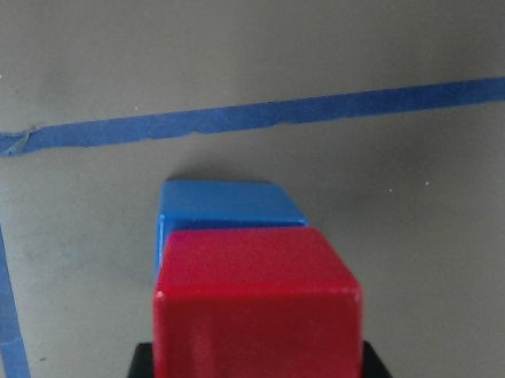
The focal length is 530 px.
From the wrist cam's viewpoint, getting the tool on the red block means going up.
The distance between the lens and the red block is 5.0 in.
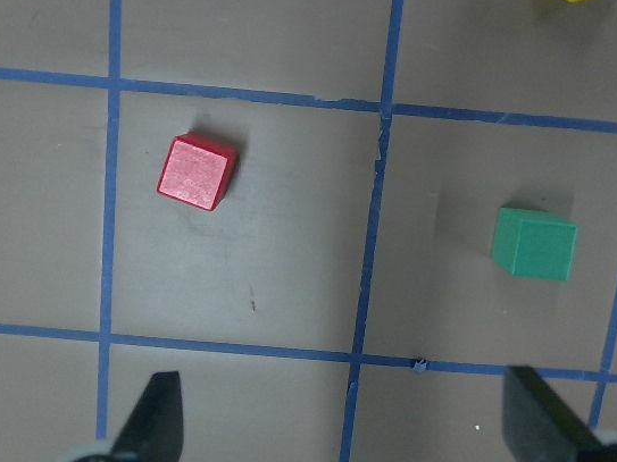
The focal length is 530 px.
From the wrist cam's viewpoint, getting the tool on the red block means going up.
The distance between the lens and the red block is 16.6 in.
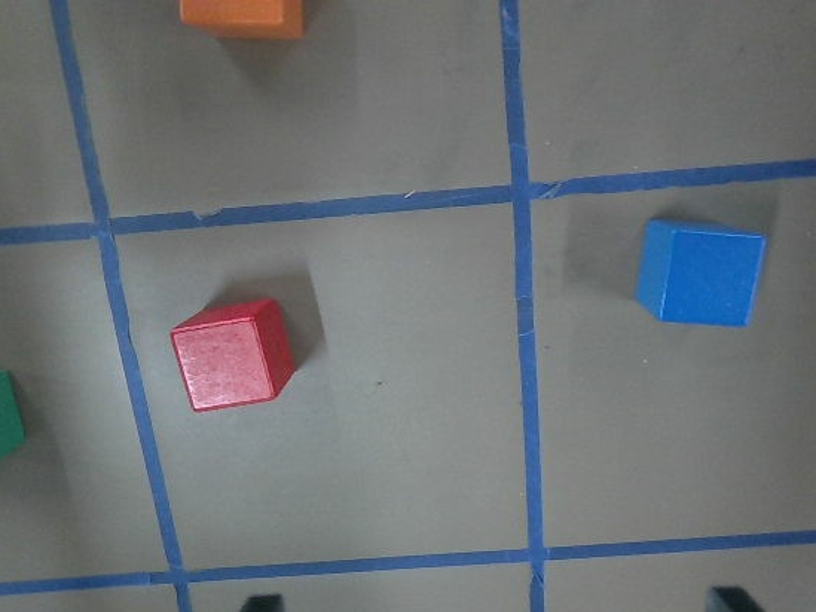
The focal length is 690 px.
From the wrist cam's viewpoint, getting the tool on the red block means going up.
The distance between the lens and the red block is 14.6 in.
